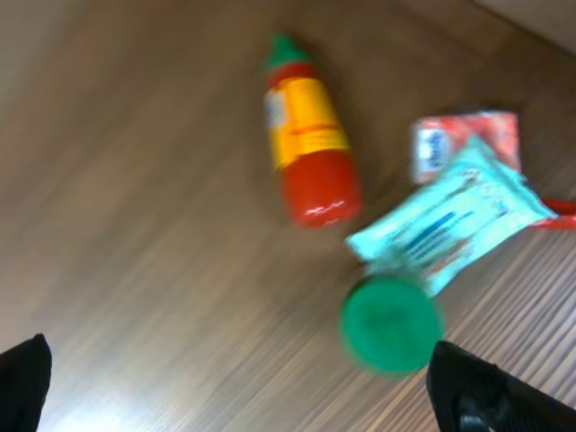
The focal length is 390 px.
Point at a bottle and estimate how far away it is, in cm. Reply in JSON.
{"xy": [313, 163], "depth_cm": 33.2}
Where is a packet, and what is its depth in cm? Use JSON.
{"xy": [475, 206], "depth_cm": 31.9}
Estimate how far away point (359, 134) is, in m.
0.381
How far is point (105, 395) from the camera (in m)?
0.406
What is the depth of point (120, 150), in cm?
44.2
